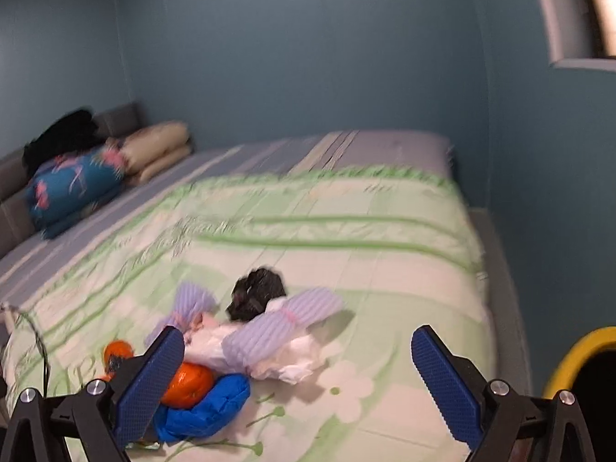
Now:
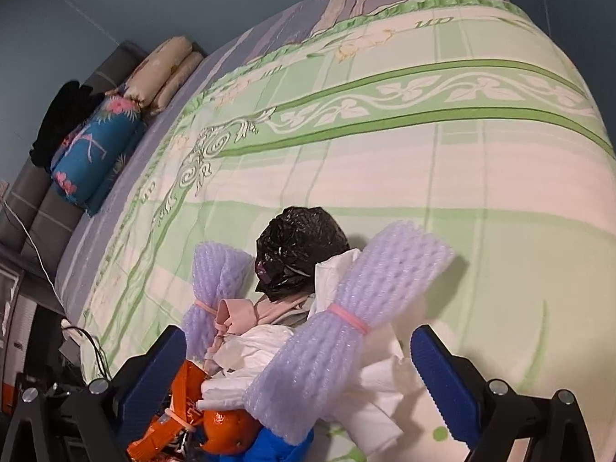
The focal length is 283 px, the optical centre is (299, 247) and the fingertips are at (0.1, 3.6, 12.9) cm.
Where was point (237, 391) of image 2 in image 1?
[208, 352]
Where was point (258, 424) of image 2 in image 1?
[218, 376]
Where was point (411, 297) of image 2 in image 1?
[320, 316]
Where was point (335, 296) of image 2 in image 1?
[282, 306]
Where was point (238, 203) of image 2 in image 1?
[210, 271]
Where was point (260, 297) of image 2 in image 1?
[220, 322]
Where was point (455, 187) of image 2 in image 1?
[355, 279]
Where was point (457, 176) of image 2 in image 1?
[358, 274]
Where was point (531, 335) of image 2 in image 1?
[385, 352]
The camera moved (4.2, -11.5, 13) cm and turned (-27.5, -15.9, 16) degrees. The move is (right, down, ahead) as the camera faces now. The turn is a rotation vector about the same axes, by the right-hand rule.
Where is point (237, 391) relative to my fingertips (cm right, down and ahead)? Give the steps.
Match in image 1: (208, 352)
Lens distortion: large, but it mostly cancels out here
Without the rotation = (208, 352) rotated by (27.5, 15.9, -16) degrees = (304, 219)
Parallax in y = 219 − 391 = -172 px
Pixels from centre = 219 − 247 = -28 px
Depth = (focal length × move down − pixels from centre × move ahead) / parallax = (283 × (-11.5) − (-28) × 13) / (-172) = (-3254.5 − (-364)) / (-172) = -2890.5 / (-172) = 16.8 cm
Right of the camera ≈ -4.1 cm
Down from the camera ≈ 9.7 cm
Offset = (right, down, depth) − fingertips = (-4.1, 9.7, 16.8) − (0.1, 3.6, 12.9) = (-4.2, 6.1, 3.9) cm
Between the fingers? no
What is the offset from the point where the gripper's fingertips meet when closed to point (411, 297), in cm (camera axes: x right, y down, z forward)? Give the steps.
Match in image 1: (320, 316)
Lens distortion: small
Without the rotation = (320, 316) rotated by (27.5, 15.9, -16) degrees = (404, 157)
Parallax in y = 157 − 297 = -140 px
Pixels from centre = 157 − 247 = -90 px
Depth = (focal length × move down − pixels from centre × move ahead) / parallax = (283 × (-11.5) − (-90) × 13) / (-140) = (-3254.5 − (-1170)) / (-140) = -2084.5 / (-140) = 14.9 cm
Right of the camera ≈ 6.3 cm
Down from the camera ≈ 2.8 cm
Offset = (right, down, depth) − fingertips = (6.3, 2.8, 14.9) − (0.1, 3.6, 12.9) = (6.2, -0.8, 2.0) cm
Between the fingers? no
